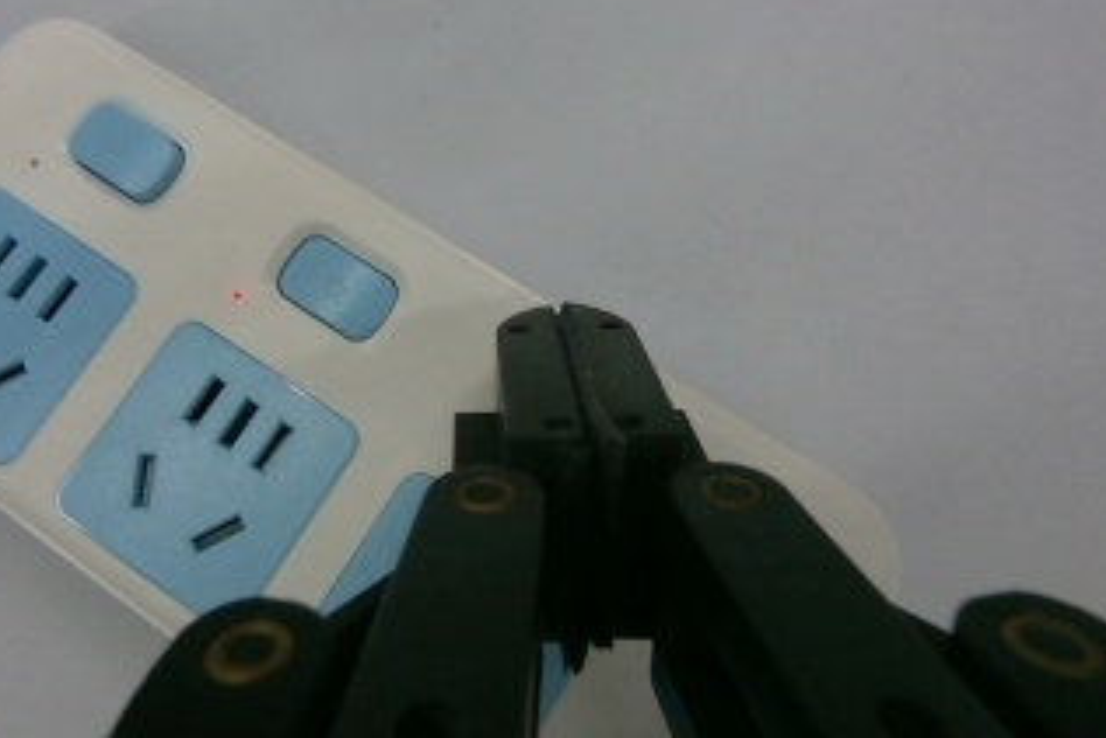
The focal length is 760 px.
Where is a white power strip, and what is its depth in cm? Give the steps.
Location: (159, 330)
Endpoints: (28, 529), (279, 145)
Size in pixels = √((279 − 28)² + (529 − 145)²) = 459 px
Real size ≈ 6.9 cm
Distance = focal length × real size ÷ size in pixels = 760 × 6.9 ÷ 459 = 11.4 cm
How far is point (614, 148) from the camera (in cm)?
15.3
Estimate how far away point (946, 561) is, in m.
0.137
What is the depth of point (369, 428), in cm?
11.1
